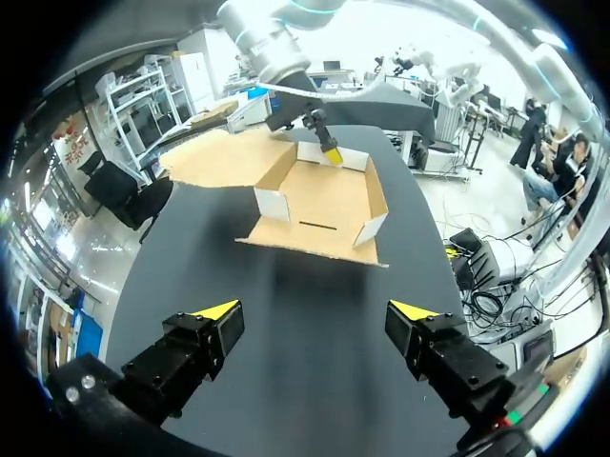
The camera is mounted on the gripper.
Find the real distance, not the image one, between the surface at [256, 366] and the surface at [254, 99]. Answer in a sentence. Answer: A string stretched from the surface at [256, 366] to the surface at [254, 99] would measure 197.2 cm.
How far away from the viewer does the surface at [232, 273] sit? Answer in a sentence. Answer: The range from the camera to the surface at [232, 273] is 32.1 cm.
Between the surface at [254, 99] and the surface at [293, 238], what's closest to the camera? Answer in a sentence. Answer: For the surface at [254, 99] versus the surface at [293, 238], closer to the camera is the surface at [293, 238].
